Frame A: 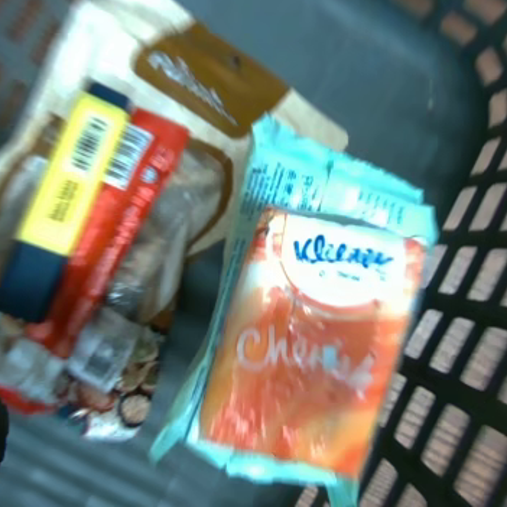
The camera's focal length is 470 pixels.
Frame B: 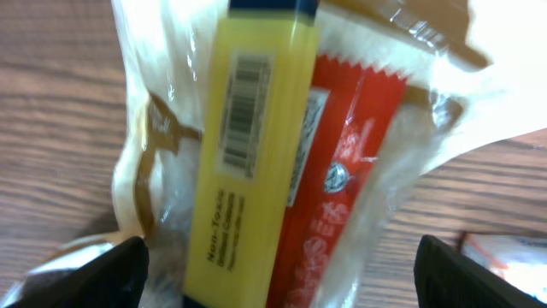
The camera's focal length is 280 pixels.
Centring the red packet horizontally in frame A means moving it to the right.
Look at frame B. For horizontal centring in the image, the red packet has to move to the left.
